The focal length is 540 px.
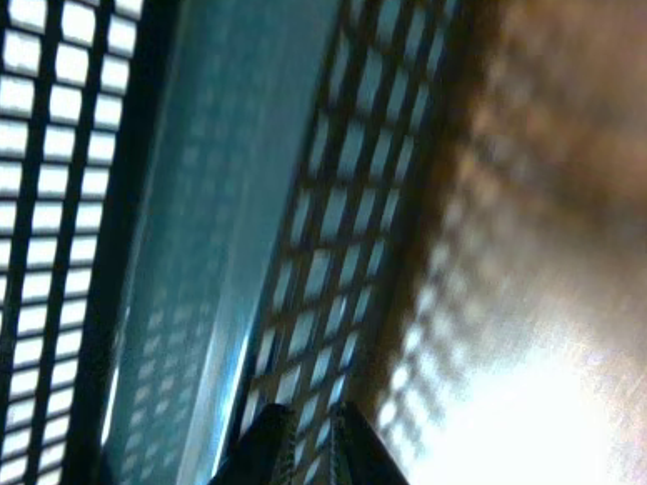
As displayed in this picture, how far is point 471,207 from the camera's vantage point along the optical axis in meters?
0.14

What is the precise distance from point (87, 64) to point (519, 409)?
0.16m

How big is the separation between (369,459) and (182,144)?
14.6 cm

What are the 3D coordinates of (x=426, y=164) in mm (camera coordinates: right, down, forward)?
(27, -20, 142)

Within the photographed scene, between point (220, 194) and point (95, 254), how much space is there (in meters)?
0.05

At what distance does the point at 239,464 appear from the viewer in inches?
2.87

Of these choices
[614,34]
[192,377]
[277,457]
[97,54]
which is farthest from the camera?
[192,377]

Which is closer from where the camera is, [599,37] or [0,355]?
[599,37]

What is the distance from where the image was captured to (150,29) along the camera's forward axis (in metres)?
0.18

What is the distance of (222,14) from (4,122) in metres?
0.08

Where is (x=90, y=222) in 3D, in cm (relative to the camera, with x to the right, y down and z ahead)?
(-8.2, -0.7, 18.9)

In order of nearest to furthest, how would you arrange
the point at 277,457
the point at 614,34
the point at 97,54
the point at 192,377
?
the point at 277,457
the point at 614,34
the point at 97,54
the point at 192,377

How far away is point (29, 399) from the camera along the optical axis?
0.19 meters

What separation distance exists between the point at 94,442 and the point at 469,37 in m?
0.20

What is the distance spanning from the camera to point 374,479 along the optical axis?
6.9 centimetres

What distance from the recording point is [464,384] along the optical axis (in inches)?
5.77

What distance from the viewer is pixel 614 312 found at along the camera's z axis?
0.417 feet

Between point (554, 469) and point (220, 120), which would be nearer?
point (554, 469)

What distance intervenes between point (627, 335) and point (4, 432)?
194 millimetres

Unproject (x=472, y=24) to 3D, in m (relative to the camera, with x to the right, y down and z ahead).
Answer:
(0.038, -0.056, 0.139)

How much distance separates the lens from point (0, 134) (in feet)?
0.52

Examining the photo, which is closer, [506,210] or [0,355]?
[506,210]

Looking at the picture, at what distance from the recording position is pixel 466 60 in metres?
0.14
